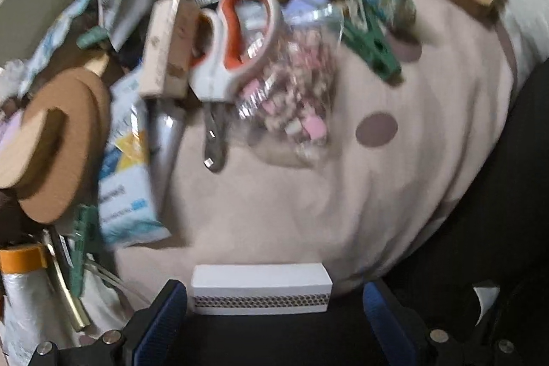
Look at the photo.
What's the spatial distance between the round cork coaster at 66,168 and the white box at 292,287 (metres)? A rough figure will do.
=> Approx. 0.14 metres.
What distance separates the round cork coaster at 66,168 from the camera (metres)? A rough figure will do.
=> Approx. 0.11 metres.
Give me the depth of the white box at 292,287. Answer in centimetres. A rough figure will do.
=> Approx. 11 centimetres.
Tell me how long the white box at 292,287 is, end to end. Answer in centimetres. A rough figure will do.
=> Approx. 6 centimetres.
